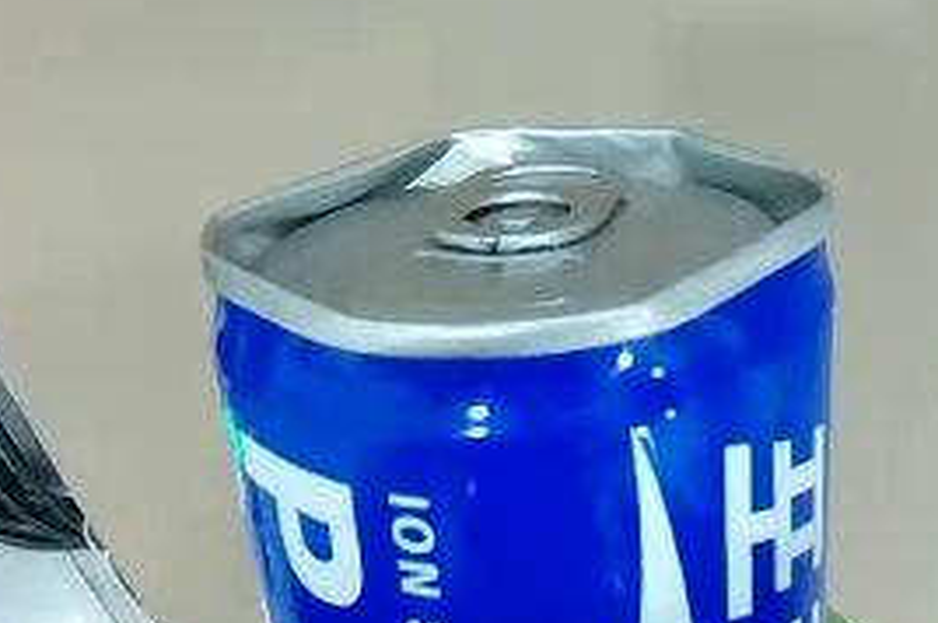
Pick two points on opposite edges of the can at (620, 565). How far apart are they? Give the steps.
Actual span ≈ 4.5 cm
Endpoints: (257, 565), (824, 565)
Apparent span = 824 − 257 = 567 px
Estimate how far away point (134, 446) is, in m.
0.354
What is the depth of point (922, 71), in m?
0.287
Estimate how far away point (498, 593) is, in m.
0.084
